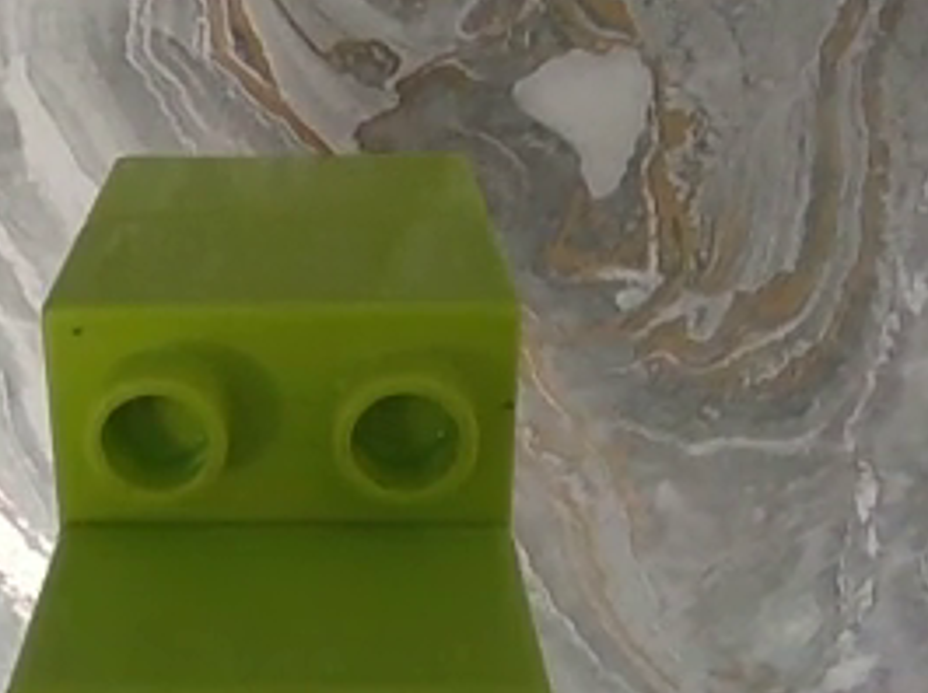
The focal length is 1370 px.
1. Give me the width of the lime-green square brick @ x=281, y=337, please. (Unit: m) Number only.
0.03
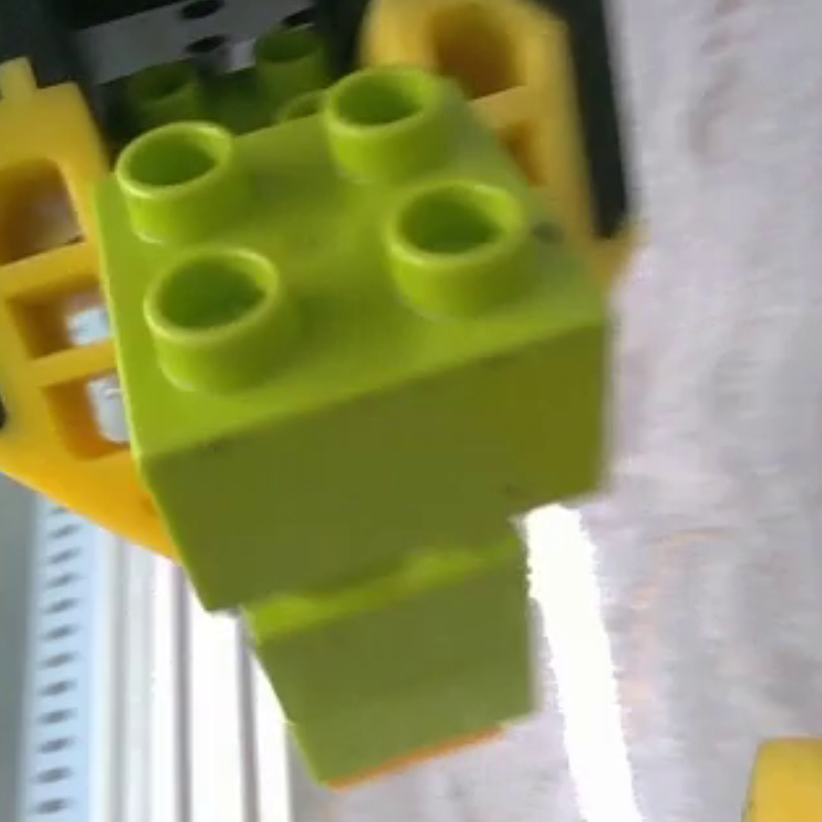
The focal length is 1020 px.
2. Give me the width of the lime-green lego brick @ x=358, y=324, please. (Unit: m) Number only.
0.03
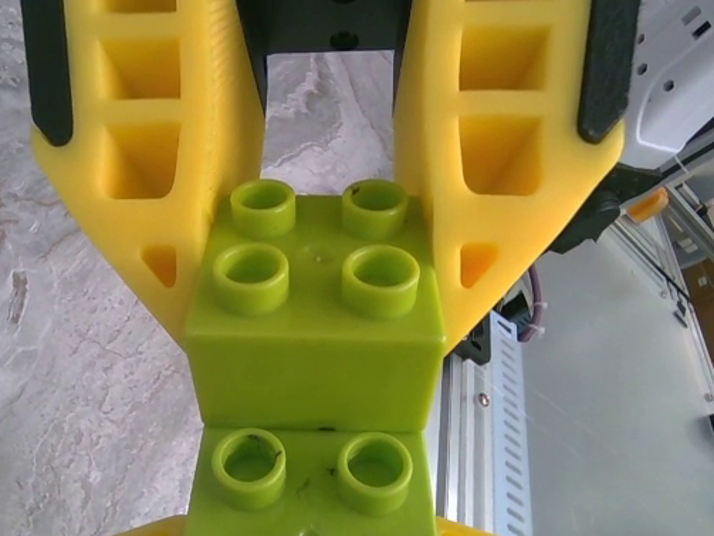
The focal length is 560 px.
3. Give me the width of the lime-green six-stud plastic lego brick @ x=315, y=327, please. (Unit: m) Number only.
0.03
